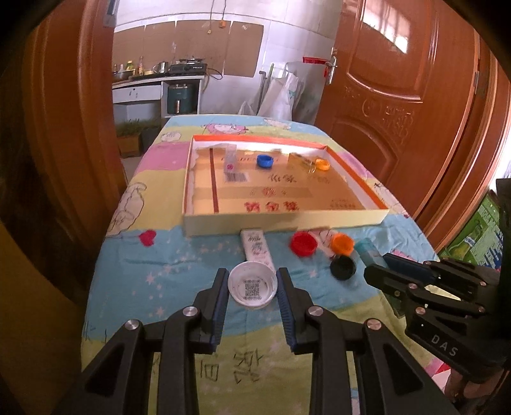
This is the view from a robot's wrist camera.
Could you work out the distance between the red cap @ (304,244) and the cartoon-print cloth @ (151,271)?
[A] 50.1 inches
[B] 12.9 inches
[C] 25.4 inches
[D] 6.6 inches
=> D
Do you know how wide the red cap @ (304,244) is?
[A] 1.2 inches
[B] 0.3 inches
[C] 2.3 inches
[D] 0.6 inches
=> A
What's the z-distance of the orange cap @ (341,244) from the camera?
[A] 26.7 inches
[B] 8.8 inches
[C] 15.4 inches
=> B
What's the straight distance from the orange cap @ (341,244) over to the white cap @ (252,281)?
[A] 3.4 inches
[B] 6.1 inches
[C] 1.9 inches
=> B
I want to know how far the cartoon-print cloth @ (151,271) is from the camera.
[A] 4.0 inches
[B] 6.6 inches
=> B
